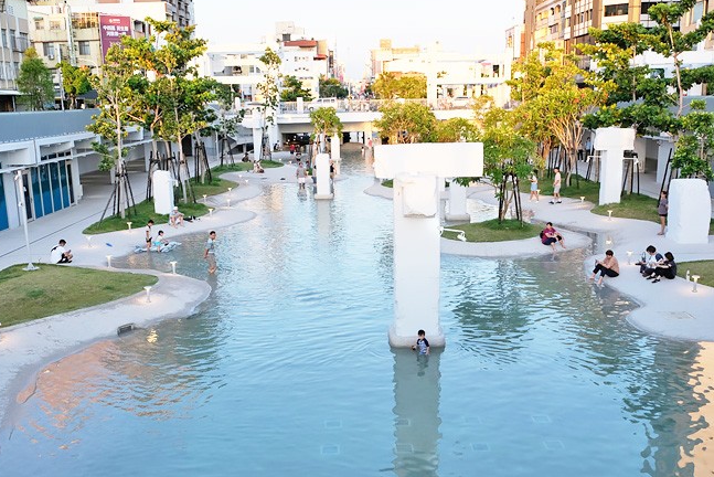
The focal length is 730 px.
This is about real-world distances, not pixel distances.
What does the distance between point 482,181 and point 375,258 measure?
2601 cm

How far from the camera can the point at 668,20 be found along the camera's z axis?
38278mm

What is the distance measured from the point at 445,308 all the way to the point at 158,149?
1706 inches

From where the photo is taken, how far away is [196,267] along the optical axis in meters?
30.4

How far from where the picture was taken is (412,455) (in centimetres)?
1470

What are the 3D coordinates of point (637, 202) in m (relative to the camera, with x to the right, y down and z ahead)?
(16.18, -2.05, 42.37)

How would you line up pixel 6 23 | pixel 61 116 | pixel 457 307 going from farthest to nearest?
1. pixel 6 23
2. pixel 61 116
3. pixel 457 307

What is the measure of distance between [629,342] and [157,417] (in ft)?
42.1

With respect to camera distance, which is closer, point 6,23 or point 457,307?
point 457,307

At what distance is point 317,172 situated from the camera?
51.5 meters

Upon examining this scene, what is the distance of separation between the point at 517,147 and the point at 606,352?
18231mm

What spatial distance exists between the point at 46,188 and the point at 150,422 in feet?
109

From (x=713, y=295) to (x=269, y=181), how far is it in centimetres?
4418

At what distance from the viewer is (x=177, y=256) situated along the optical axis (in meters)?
32.4

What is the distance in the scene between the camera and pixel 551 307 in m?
23.9

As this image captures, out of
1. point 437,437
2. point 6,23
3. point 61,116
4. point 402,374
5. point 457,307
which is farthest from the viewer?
point 6,23

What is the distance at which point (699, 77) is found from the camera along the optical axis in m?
37.1

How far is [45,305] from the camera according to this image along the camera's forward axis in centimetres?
2374

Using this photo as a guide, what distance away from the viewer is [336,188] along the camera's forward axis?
192 feet

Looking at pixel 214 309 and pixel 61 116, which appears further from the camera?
pixel 61 116

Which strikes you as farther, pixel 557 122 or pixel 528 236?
pixel 557 122

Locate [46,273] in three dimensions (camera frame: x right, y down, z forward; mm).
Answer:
(-11614, 1312, 27450)

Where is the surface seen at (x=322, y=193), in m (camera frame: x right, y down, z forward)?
(-2.38, -3.08, 51.05)
